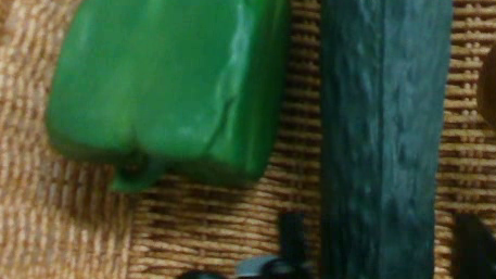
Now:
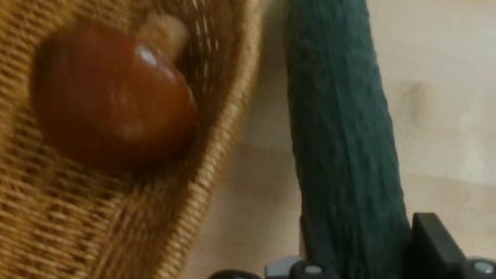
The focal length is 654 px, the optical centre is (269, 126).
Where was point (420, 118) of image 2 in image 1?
out of view
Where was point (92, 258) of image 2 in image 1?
out of view
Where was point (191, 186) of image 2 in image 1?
out of view
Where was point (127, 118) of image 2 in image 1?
out of view
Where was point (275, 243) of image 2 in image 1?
out of view
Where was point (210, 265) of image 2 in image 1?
out of view
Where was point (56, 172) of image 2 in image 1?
out of view
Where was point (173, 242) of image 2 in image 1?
out of view
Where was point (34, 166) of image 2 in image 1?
[494, 207]
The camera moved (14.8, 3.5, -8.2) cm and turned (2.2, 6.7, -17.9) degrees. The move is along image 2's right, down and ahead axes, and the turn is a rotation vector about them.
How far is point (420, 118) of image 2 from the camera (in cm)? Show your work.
Match in image 1: out of view, so can't triangulate
Depth by eye: about 32.3 cm
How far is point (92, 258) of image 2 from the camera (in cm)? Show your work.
Match in image 1: out of view, so can't triangulate
Depth by eye: about 29.9 cm
